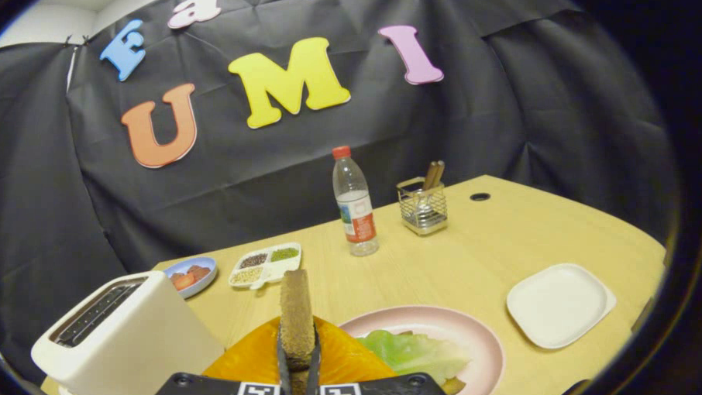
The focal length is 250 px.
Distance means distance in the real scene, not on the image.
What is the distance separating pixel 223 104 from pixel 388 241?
69.5 centimetres

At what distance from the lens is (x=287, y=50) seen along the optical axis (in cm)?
69.3

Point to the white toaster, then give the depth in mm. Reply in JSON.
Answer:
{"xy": [127, 341], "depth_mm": 96}

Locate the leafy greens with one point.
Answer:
[413,353]

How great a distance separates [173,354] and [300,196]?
67.8cm

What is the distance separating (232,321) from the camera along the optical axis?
0.324m

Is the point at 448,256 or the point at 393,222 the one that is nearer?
the point at 448,256

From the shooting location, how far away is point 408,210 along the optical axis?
0.537 metres

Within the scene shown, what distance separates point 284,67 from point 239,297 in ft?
2.570

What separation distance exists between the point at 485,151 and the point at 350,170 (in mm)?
699

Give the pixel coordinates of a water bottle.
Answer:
[355, 202]

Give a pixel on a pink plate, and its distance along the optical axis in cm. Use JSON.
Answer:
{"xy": [472, 338], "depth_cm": 20.1}

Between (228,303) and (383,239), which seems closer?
(228,303)

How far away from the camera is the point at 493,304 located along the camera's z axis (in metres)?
0.262

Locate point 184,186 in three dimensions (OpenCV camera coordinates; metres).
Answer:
(-0.548, -0.049, 0.698)

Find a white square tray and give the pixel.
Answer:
(559,304)

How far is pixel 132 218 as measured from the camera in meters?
0.645

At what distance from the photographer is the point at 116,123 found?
0.565 meters

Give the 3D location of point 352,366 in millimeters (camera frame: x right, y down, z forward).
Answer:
(4, 78, 78)

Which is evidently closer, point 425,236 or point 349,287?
point 349,287

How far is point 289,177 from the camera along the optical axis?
2.539ft

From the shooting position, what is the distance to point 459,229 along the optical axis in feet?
1.628
